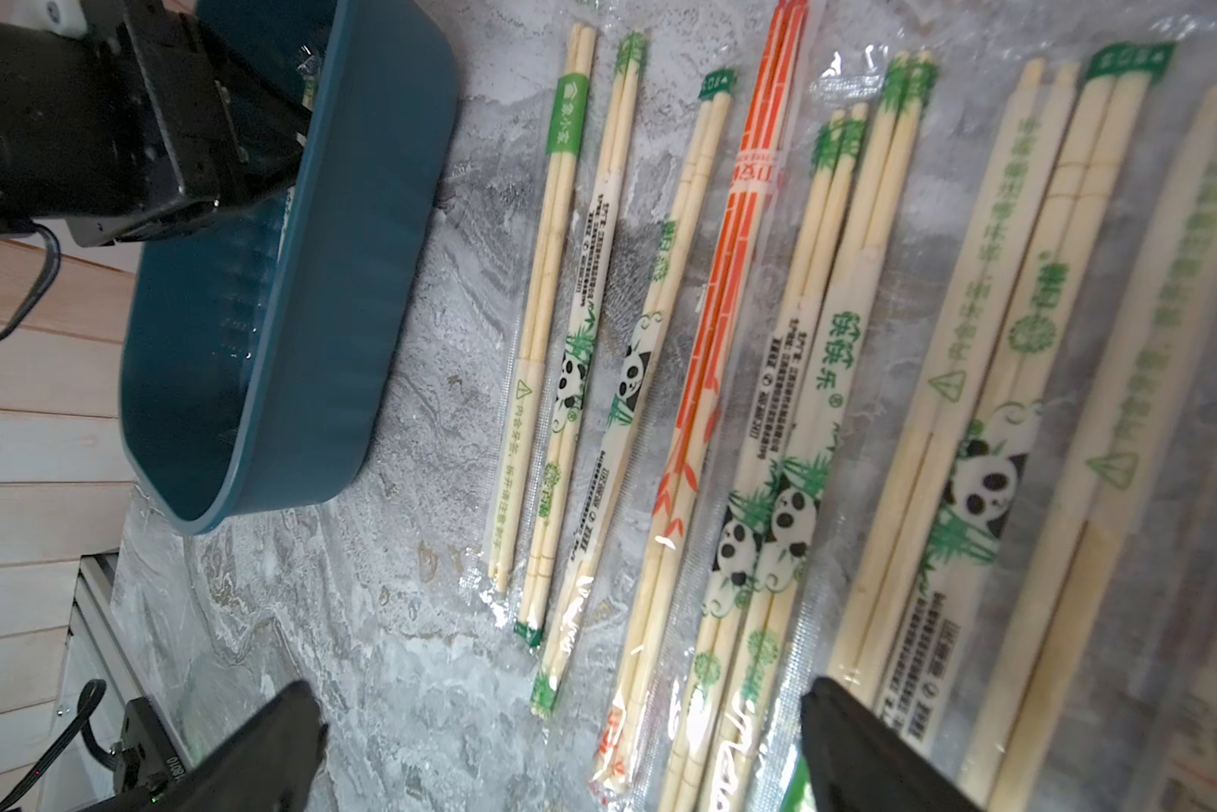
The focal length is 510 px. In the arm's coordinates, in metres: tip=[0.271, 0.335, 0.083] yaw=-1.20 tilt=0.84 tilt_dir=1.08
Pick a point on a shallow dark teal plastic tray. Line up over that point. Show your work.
Shallow dark teal plastic tray: at (248, 412)
Where the gripper would land: (705, 636)
Offset right in the image ≈ -0.146 m
Offset up in the image ≈ 0.064 m
Image right, in the arm's axes = (cos(yaw), sin(yaw)) = (cos(-1.20), sin(-1.20)) = (0.362, -0.932)
Image up, in the arm's axes = (-sin(yaw), cos(yaw)) = (0.932, 0.362)
Move = offset right · image right + offset up · image up = -0.146 · (0.362, -0.932) + 0.064 · (0.932, 0.362) = (0.007, 0.159) m
New position = tip + move = (0.271, 0.335) + (0.007, 0.159) = (0.278, 0.494) m
Length of the move = √(0.007² + 0.159²) = 0.159 m
Lined up already (within 0.02 m)? 0.159 ≥ 0.02, so no
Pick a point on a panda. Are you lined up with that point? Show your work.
Panda: at (985, 475)
Where the gripper would land: (705, 636)
Offset right in the image ≈ 0.067 m
Offset up in the image ≈ 0.042 m
Image right, in the arm's axes = (cos(yaw), sin(yaw)) = (cos(-1.20), sin(-1.20)) = (0.362, -0.932)
Image up, in the arm's axes = (-sin(yaw), cos(yaw)) = (0.932, 0.362)
Move = offset right · image right + offset up · image up = 0.067 · (0.362, -0.932) + 0.042 · (0.932, 0.362) = (0.063, -0.047) m
New position = tip + move = (0.271, 0.335) + (0.063, -0.047) = (0.334, 0.288) m
Length of the move = √(0.063² + (-0.047)²) = 0.079 m
Lined up (within 0.02 m)? 0.079 ≥ 0.02, so no
